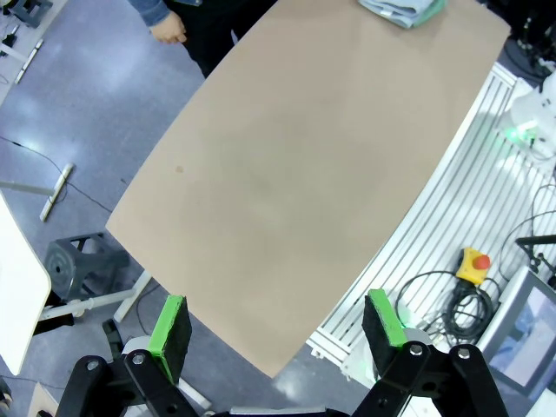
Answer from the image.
the table seen at x=287, y=174 camera depth - 0.72 metres
camera-to-point at x=195, y=143 distance - 0.76 metres
further back: the point at x=135, y=301 or the point at x=310, y=260 - the point at x=135, y=301
